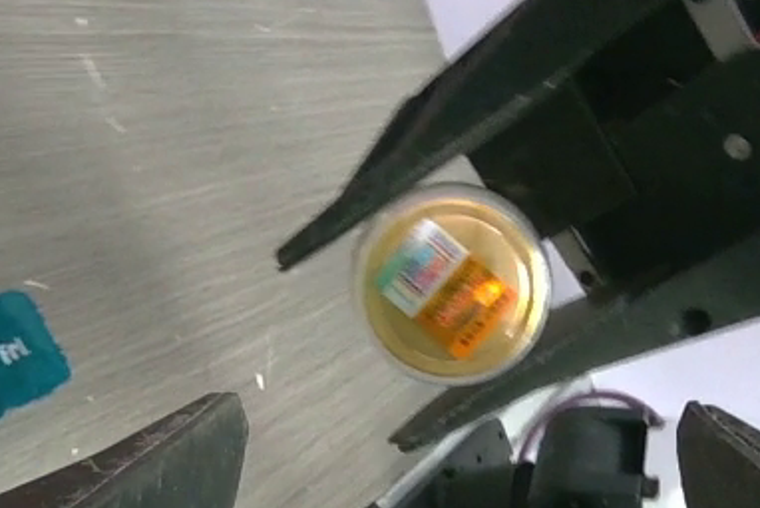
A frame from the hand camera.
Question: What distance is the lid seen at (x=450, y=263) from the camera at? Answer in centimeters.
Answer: 16.0 cm

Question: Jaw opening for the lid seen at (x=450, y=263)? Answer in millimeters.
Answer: 40 mm

